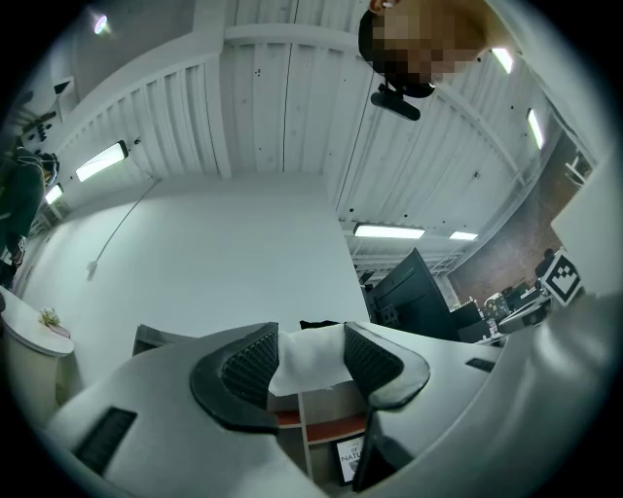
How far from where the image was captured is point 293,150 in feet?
4.231

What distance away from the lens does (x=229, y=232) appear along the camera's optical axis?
2.656ft

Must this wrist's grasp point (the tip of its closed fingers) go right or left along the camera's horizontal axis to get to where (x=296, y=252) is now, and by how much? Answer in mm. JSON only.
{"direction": "left", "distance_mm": 84}

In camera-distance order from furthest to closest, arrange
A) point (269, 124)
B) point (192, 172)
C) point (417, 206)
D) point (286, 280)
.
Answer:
point (417, 206) → point (192, 172) → point (269, 124) → point (286, 280)

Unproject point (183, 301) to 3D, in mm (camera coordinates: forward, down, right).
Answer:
(527, 236, -580)

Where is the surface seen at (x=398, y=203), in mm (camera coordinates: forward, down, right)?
(1920, -680, 1300)

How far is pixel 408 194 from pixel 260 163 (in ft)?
6.450

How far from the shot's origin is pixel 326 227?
3.147 ft

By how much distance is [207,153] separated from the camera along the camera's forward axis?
1.159m

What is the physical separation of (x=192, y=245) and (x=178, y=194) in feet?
2.507

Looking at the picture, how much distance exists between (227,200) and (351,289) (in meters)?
1.059

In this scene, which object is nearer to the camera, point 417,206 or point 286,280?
point 286,280

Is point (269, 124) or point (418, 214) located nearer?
point (269, 124)

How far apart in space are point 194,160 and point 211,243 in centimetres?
121.5

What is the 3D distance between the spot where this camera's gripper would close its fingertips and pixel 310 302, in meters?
0.549

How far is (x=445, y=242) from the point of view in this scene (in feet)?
9.308

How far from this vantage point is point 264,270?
2.268 feet

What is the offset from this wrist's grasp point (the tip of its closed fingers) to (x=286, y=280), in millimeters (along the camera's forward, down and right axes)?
(569, 93, -120)

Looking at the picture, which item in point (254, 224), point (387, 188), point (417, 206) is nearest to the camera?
point (254, 224)

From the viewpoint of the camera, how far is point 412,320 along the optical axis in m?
0.733

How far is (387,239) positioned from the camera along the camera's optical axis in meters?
2.511

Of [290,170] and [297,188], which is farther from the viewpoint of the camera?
[290,170]

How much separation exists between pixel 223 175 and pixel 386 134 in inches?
66.77

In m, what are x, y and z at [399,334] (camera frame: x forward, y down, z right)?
(0.062, 0.043, 0.046)

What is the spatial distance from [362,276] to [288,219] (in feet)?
2.613

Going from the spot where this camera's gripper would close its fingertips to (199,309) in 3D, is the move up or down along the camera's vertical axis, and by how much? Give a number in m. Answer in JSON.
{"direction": "down", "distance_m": 0.209}

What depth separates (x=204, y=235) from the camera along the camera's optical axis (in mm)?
769
